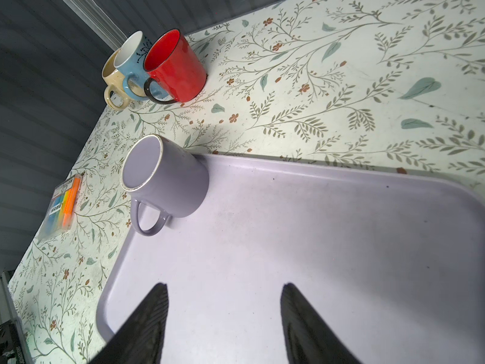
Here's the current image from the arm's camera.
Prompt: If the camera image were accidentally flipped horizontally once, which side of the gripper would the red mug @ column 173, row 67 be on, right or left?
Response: right

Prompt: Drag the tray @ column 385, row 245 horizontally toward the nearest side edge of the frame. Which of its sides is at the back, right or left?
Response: left

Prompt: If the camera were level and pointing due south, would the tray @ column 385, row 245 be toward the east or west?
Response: west

